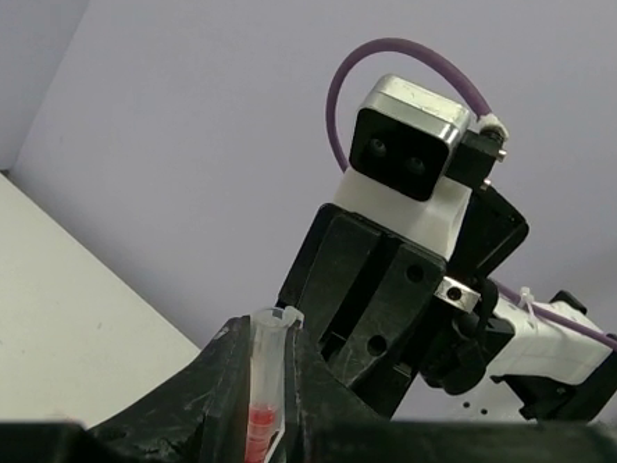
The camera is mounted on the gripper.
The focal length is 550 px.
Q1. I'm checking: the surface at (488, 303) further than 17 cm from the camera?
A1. Yes.

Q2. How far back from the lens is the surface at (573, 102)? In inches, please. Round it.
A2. 27 in.

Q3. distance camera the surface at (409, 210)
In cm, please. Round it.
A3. 24 cm.

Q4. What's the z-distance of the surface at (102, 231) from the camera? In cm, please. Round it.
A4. 93 cm.

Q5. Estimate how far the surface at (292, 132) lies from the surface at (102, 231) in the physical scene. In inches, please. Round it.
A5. 15 in.

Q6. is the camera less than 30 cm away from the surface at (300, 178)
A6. No.

